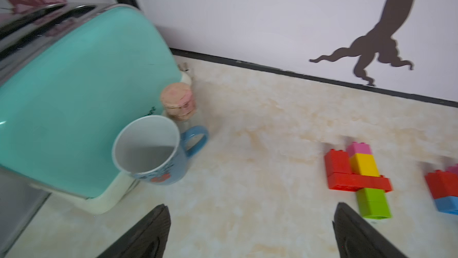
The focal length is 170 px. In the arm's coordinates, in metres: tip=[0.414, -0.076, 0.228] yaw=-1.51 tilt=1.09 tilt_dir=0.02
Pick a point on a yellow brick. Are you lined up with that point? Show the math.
Yellow brick: pixel (362, 162)
Where the gripper would land, going straight down: (236, 237)
Error right in the picture ≈ 0.222 m
Error up in the picture ≈ 0.106 m
Picture right, in the arm's axes = (cos(yaw), sin(yaw)) = (cos(-1.51), sin(-1.51)) = (0.061, -0.998)
Picture up, in the arm's axes = (-sin(yaw), cos(yaw)) = (0.998, 0.061)
Move = error right × picture right + error up × picture up = 0.222 × (0.061, -0.998) + 0.106 × (0.998, 0.061) = (0.119, -0.215) m
Target = tip + move = (0.414, -0.076) + (0.119, -0.215) = (0.533, -0.291) m
Distance to move = √(0.119² + (-0.215)²) = 0.246 m
Lined up (within 0.02 m)? 0.246 ≥ 0.02, so no
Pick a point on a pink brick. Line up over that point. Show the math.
Pink brick: pixel (357, 147)
Where the gripper would land, going straight down: (236, 237)
Error right in the picture ≈ 0.222 m
Error up in the picture ≈ 0.134 m
Picture right, in the arm's axes = (cos(yaw), sin(yaw)) = (cos(-1.51), sin(-1.51)) = (0.061, -0.998)
Picture up, in the arm's axes = (-sin(yaw), cos(yaw)) = (0.998, 0.061)
Move = error right × picture right + error up × picture up = 0.222 × (0.061, -0.998) + 0.134 × (0.998, 0.061) = (0.147, -0.213) m
Target = tip + move = (0.414, -0.076) + (0.147, -0.213) = (0.561, -0.289) m
Distance to move = √(0.147² + (-0.213)²) = 0.259 m
Already lined up (within 0.02 m)? 0.259 ≥ 0.02, so no
